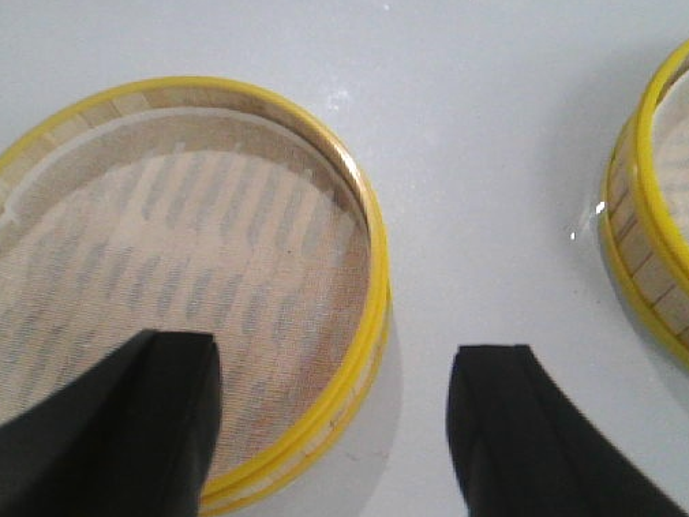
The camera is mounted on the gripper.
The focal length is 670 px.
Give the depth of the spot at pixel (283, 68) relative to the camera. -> 0.436 m or so.
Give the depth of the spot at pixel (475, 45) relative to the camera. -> 0.433 m or so.
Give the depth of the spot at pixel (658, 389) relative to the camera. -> 0.343 m or so.
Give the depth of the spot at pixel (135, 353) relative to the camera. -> 0.105 m or so.
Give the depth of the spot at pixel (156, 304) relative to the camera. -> 0.357 m or so.
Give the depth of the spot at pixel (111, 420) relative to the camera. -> 0.091 m or so.
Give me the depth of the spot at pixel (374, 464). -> 0.341 m.
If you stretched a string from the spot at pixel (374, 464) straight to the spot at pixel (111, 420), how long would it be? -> That's roughly 0.267 m.
